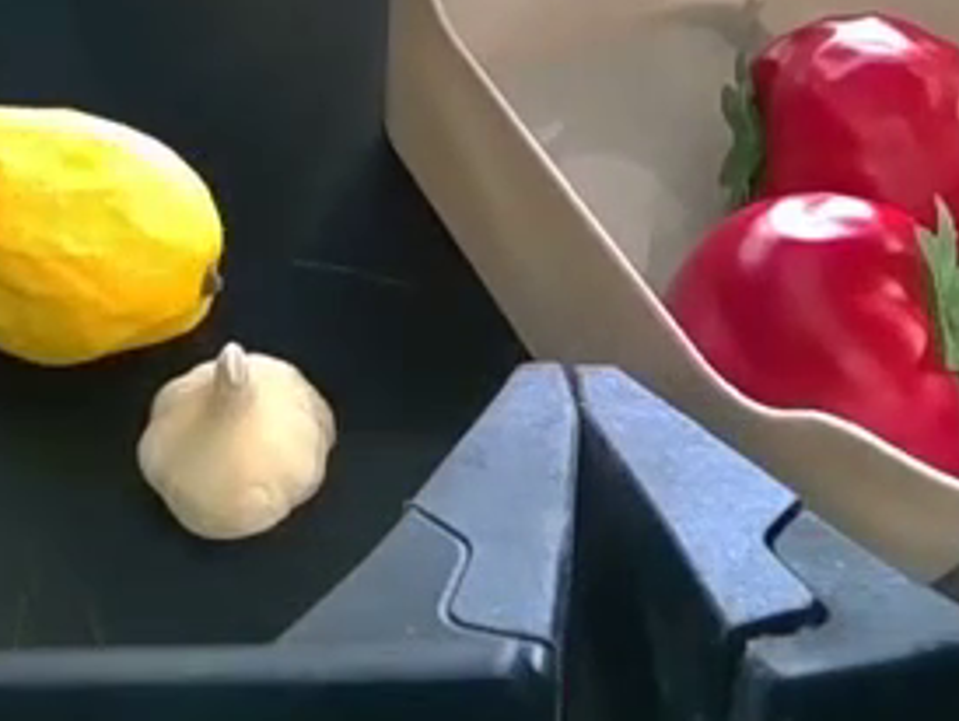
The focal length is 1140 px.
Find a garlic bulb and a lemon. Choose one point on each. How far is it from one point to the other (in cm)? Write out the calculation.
Garlic bulb: pixel (236, 439), depth ≈ 20.8 cm
Lemon: pixel (50, 232), depth ≈ 20.8 cm
Difference across the image ≈ 5.1 cm
Depth difference = 20.8 − 20.8 = 0.0 cm
Straight-line distance = √(difference across the image² + depth difference²) = √(5.1² + 0.0²) = 5.1 cm
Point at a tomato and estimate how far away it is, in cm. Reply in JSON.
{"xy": [827, 306], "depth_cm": 20.5}
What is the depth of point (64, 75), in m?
0.295
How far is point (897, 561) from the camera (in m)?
0.185
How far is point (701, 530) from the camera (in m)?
0.071
